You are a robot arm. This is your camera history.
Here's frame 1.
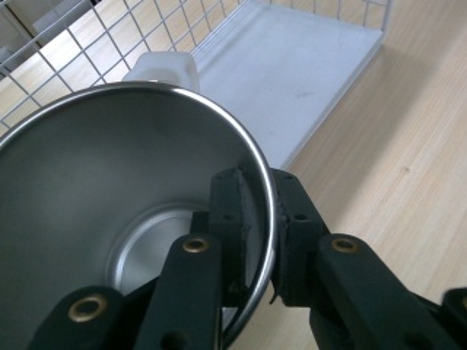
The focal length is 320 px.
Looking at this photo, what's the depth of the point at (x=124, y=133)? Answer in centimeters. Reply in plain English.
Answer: Close to 14.5 centimetres.
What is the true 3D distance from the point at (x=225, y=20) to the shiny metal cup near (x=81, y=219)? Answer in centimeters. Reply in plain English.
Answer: ~27.0 centimetres
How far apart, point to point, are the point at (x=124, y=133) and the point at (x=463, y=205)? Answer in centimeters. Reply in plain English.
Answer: ~21.5 centimetres
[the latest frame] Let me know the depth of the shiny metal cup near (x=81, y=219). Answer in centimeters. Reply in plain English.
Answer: Its depth is about 15.8 centimetres.
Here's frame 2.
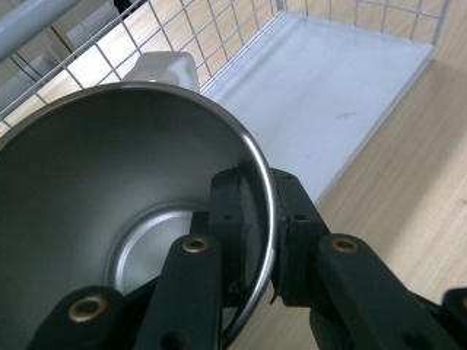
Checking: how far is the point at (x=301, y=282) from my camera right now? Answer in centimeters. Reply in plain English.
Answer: 8.0 centimetres from the camera.
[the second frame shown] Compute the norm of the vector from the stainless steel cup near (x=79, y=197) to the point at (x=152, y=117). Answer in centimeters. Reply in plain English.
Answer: It comes to 5.9 centimetres.
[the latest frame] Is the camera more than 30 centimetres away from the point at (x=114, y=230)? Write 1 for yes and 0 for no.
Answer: 0
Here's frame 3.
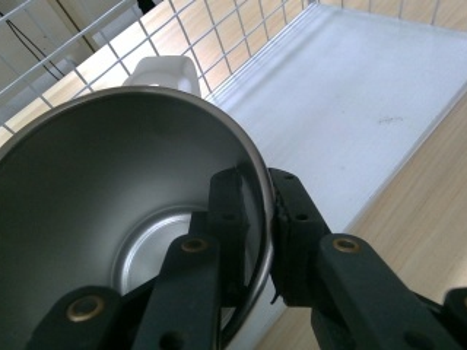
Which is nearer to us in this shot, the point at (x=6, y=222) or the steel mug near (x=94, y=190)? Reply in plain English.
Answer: The point at (x=6, y=222) is closer to the camera.
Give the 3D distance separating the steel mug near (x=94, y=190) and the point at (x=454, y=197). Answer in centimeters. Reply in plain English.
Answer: About 19.9 centimetres, straight-line.
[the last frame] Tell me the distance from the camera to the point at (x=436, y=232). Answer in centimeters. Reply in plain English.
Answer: About 17.6 centimetres.
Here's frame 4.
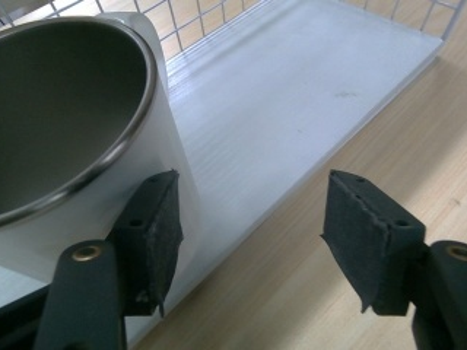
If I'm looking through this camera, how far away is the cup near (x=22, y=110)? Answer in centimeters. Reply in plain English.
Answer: It's 12.7 centimetres away.
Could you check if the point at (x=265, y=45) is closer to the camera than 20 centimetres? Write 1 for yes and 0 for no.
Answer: 0
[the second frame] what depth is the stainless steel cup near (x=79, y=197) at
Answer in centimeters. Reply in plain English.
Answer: I'd say 15.4 centimetres.
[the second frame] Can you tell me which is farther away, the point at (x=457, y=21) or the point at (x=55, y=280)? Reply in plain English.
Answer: The point at (x=457, y=21) sits farther back.
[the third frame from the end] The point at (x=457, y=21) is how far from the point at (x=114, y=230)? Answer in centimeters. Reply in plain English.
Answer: About 33.4 centimetres apart.
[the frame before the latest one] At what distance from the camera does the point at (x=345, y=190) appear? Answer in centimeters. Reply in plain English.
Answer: It's about 18.7 centimetres away.
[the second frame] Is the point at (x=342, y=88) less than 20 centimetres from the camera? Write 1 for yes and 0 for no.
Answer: 0
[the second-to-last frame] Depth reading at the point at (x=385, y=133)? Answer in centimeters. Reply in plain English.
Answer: I'd estimate 20.1 centimetres.
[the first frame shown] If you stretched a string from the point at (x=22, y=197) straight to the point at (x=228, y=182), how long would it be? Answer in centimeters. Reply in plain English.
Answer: Around 8.8 centimetres, point to point.
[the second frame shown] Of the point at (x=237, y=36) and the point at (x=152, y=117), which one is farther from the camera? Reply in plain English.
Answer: Farther: the point at (x=237, y=36)
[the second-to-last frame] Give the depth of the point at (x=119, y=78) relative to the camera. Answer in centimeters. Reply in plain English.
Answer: Somewhere near 34.1 centimetres.
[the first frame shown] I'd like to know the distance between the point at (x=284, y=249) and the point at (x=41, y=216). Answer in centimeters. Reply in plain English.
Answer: It's about 11.1 centimetres.
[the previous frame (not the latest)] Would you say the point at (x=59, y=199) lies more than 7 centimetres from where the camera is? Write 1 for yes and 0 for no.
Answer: 1
